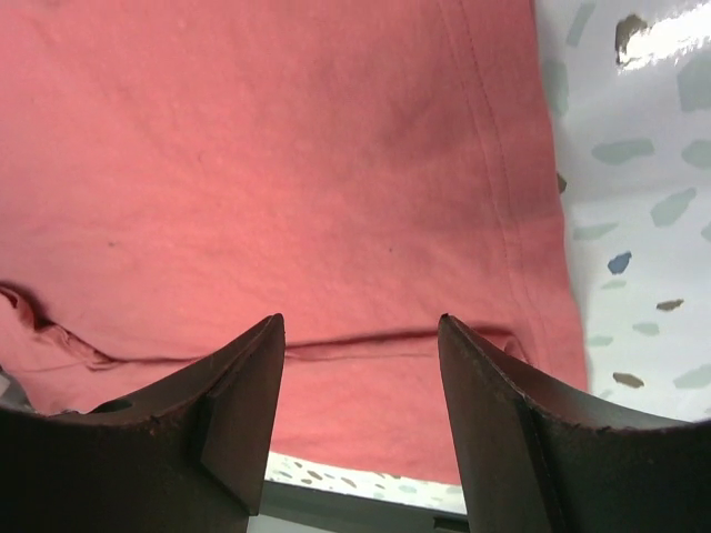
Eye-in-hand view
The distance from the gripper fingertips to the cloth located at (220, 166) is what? I'd put it at 101 mm.
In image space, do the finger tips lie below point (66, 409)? No.
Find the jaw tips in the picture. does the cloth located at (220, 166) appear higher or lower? The cloth located at (220, 166) is higher in the picture.
